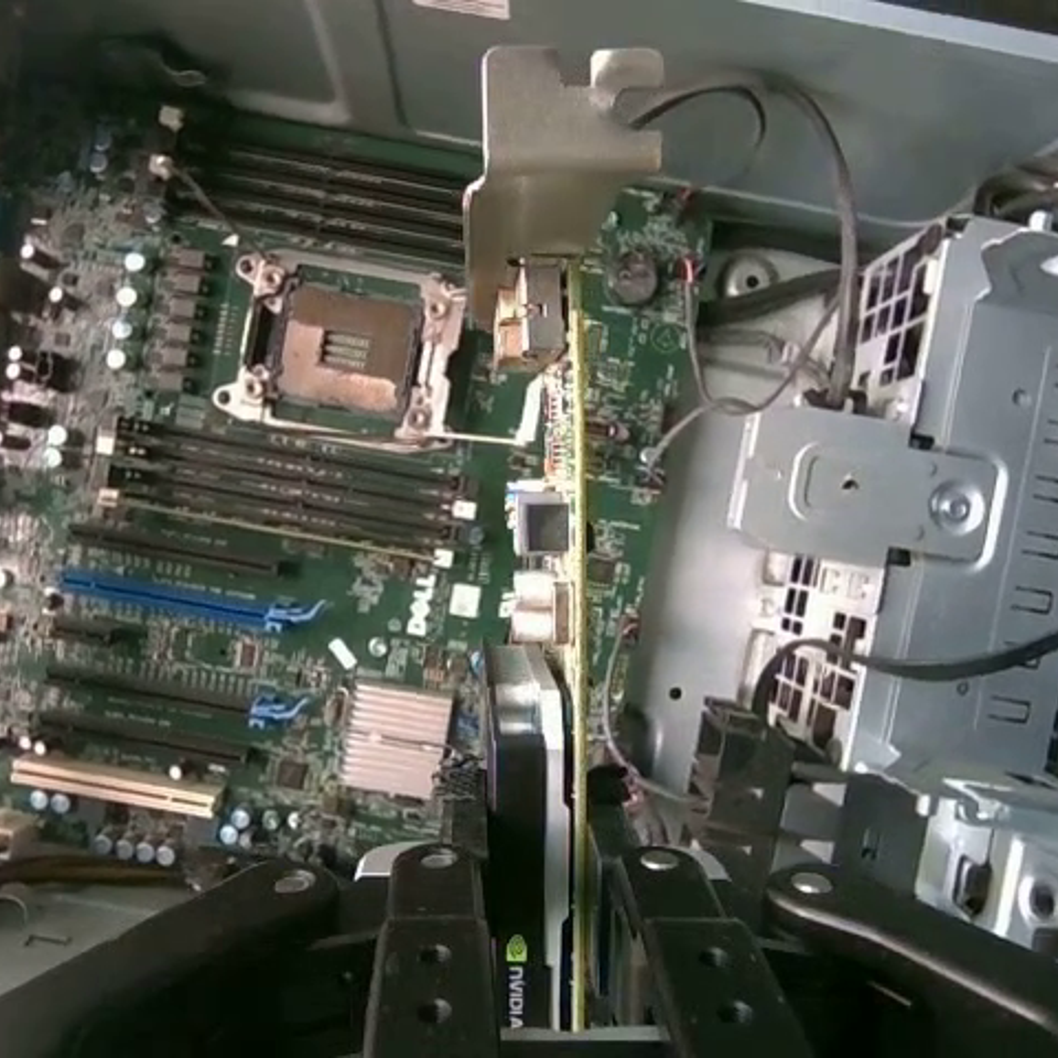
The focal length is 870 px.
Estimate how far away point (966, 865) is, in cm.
28.6
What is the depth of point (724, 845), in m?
0.30
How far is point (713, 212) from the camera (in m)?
0.37
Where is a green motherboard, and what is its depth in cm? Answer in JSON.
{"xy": [223, 508], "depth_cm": 36.7}
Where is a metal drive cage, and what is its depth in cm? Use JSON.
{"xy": [929, 486], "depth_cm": 29.0}
